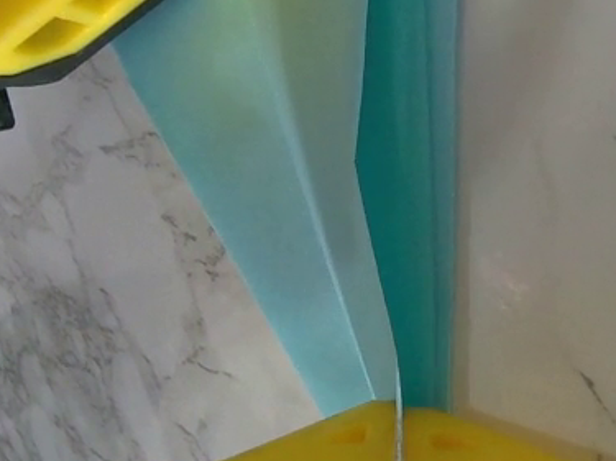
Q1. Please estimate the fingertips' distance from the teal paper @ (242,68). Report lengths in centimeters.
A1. 6.3cm

